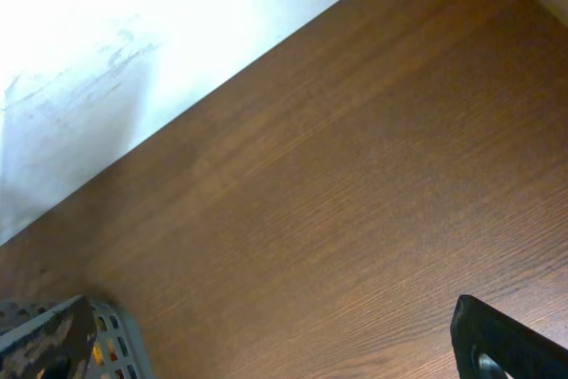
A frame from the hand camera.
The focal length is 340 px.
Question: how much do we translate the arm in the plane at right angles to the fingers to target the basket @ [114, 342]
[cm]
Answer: left by 21.0 cm and down by 28.6 cm

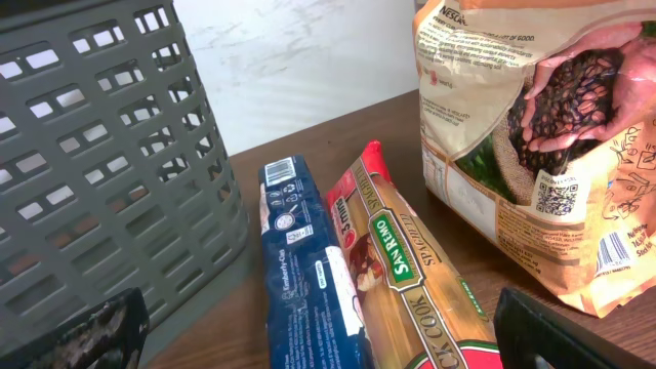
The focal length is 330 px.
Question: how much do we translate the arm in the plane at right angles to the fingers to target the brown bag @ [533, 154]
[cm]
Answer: right by 12.6 cm and up by 0.4 cm

